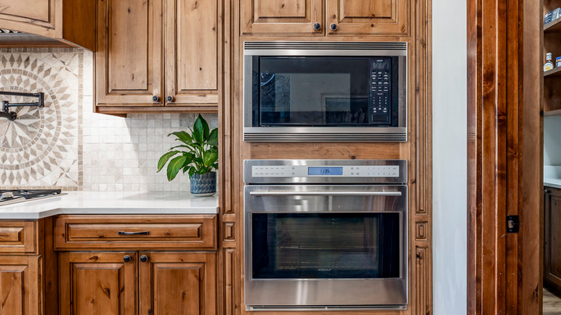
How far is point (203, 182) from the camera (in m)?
2.303
